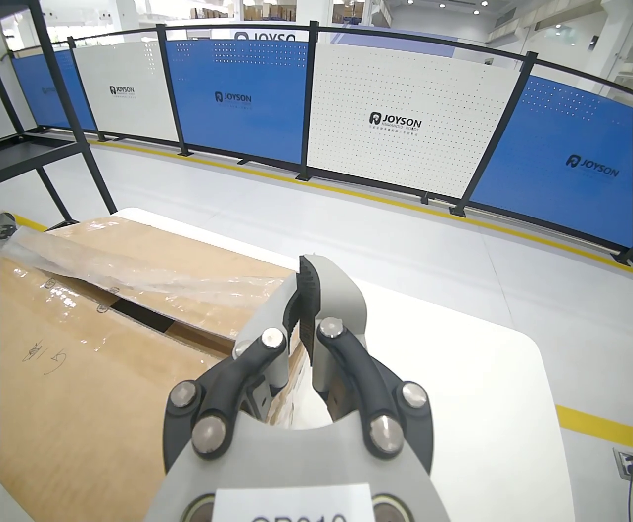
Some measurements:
- Estimate the camera's range to the tape seen at 124,274. Use inches. Digits only.
= 9.3
- What's the distance to the spot at pixel 214,415 from the camera position (inches)? Digits only.
= 2.6
- Depth ordering question: the spot at pixel 210,117 in front of the spot at pixel 277,345 relative to the camera? Reply YES or NO.
= NO.
- I want to know how far the spot at pixel 559,187 is from the camera. Use inches. Digits only.
= 67.0
- Find the depth of the spot at pixel 373,390. Use inches. Digits only.
= 2.7
- What is the depth value of the spot at pixel 113,507 (inches)? Digits only.
= 4.8
- Distance of the spot at pixel 201,438 from the lens (inches)? Digits only.
= 2.4
